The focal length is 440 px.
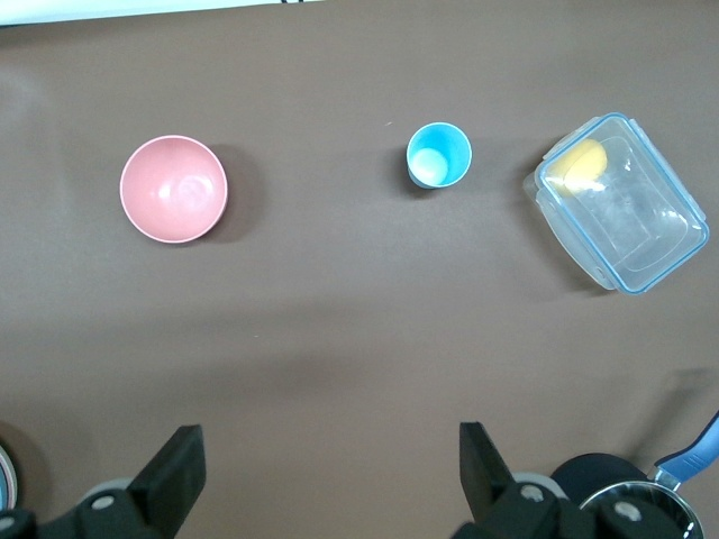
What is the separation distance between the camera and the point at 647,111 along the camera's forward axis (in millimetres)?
595

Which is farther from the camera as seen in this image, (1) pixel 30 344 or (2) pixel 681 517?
(1) pixel 30 344

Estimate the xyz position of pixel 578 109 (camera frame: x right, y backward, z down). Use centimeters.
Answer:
(29.8, -59.5, -22.3)

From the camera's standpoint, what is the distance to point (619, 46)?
1.940ft

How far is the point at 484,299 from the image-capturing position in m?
0.605

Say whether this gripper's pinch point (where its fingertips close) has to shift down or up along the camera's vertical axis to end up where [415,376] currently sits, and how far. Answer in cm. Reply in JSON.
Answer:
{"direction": "down", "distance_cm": 8.8}

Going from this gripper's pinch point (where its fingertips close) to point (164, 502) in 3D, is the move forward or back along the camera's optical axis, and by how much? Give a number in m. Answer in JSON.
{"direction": "back", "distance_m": 0.044}

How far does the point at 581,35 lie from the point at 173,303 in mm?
675

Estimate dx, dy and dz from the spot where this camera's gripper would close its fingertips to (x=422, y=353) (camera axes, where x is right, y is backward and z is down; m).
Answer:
(0.096, -0.444, 0.055)

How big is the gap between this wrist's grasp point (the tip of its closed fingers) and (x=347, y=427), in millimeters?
474

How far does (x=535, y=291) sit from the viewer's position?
60.4 cm

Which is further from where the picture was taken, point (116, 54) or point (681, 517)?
point (116, 54)

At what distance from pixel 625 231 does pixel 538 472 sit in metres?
0.354

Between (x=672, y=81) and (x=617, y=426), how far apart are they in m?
0.486

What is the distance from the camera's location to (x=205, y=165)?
0.581m

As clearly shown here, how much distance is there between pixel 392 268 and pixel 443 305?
87 millimetres

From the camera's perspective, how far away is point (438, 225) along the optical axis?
0.602 meters

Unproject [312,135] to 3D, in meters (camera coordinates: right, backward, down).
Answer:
(-0.068, -0.598, -0.187)

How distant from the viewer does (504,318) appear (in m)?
0.606

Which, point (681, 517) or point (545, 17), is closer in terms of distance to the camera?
point (681, 517)

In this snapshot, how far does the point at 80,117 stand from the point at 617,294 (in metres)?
0.788

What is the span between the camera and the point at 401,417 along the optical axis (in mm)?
610

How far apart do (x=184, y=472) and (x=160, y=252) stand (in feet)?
1.740

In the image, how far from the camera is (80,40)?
23.36 inches

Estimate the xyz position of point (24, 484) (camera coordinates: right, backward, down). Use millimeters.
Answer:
(-482, -615, 304)
